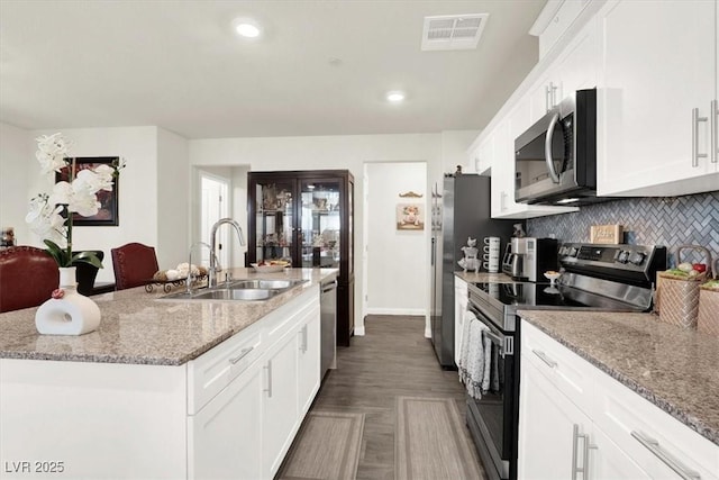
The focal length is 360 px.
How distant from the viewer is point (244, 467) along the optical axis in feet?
4.30

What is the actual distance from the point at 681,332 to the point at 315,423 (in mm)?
1971

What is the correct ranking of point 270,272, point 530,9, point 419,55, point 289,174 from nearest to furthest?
1. point 530,9
2. point 419,55
3. point 270,272
4. point 289,174

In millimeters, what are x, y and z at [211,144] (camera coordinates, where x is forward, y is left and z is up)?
(4832, 1987, 1284)

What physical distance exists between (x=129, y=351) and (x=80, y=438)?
0.28 meters

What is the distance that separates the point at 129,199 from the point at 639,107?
191 inches

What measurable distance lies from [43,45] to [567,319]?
356 cm

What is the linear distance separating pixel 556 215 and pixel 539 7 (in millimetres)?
1345

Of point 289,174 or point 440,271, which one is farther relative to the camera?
point 289,174

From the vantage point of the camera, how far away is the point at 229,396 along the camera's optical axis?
1188 mm

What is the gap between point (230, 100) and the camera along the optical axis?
3.42 meters

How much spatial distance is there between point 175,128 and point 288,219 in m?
1.75

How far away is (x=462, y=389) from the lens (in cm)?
284

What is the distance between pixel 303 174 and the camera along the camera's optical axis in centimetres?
425

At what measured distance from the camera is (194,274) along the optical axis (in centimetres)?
213

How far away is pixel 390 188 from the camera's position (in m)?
5.63

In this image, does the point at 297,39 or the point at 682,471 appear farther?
the point at 297,39

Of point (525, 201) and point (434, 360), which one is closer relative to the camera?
point (525, 201)

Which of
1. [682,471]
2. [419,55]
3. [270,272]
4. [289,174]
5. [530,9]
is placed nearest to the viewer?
[682,471]

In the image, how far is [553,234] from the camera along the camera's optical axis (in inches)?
105

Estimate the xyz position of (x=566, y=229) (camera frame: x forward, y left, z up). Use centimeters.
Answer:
(244, -141, 7)

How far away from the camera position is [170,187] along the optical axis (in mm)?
4531

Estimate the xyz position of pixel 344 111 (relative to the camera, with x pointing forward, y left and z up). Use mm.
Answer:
(3717, 157, 1325)
